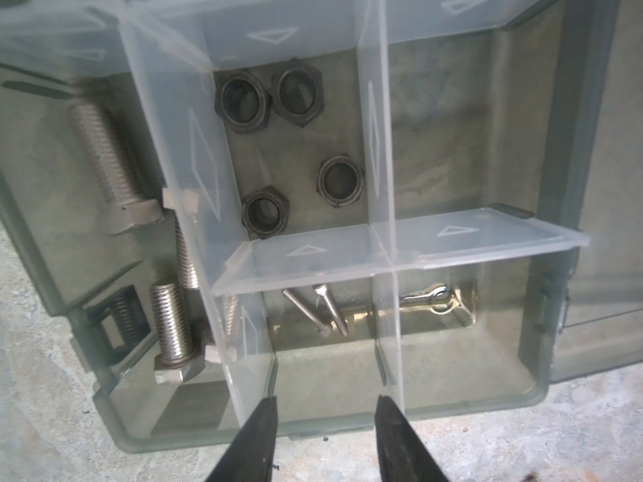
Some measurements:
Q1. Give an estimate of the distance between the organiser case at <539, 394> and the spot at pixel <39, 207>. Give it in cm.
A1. 21 cm

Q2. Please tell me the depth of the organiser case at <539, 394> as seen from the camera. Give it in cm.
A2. 11 cm

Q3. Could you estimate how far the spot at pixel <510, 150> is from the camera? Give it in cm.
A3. 12 cm

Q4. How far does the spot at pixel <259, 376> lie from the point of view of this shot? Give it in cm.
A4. 13 cm

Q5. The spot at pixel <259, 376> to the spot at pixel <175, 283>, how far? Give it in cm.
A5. 6 cm

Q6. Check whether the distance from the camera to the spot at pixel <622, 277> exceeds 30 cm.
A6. no

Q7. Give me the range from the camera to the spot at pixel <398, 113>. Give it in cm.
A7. 12 cm

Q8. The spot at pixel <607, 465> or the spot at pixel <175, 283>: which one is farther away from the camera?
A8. the spot at pixel <607, 465>

